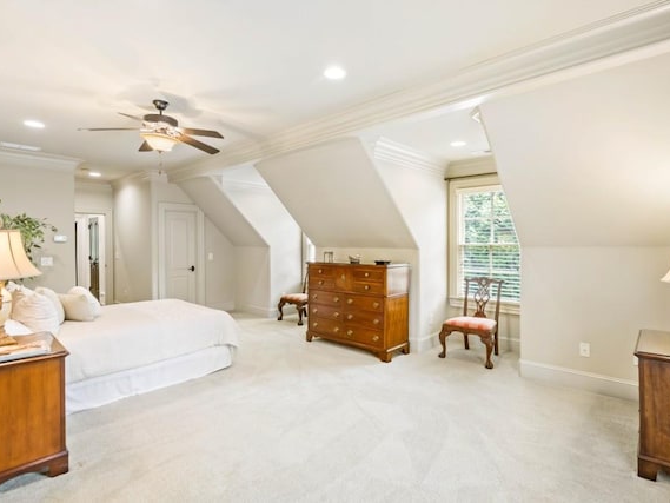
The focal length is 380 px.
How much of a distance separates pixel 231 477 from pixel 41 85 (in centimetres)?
330

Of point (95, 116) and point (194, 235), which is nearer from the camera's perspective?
point (95, 116)

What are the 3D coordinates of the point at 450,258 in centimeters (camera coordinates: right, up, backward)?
(163, -10, -528)

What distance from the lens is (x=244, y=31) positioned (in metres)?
2.29

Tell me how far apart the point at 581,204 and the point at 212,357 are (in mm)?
3760

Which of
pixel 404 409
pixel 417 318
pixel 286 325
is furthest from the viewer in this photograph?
pixel 286 325

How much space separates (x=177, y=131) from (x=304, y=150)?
1.38m

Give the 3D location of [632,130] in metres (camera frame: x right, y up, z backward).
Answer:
(2.01, 0.82, -2.50)

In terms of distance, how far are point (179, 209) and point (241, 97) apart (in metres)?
4.38

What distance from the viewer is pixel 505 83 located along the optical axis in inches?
101

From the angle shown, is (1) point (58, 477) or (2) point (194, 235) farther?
(2) point (194, 235)

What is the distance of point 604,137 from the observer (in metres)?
2.63

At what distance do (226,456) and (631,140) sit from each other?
3440mm

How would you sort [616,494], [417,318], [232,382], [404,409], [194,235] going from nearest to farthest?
1. [616,494]
2. [404,409]
3. [232,382]
4. [417,318]
5. [194,235]

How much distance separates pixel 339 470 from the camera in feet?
7.46

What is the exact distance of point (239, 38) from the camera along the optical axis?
237cm

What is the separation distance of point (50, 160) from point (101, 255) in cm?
302

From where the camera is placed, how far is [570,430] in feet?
8.90

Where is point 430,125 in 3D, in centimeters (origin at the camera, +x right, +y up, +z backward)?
(92, 121, -361)

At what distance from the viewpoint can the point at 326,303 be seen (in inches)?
198

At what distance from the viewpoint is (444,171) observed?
516 cm

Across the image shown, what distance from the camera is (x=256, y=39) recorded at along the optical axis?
2378 mm
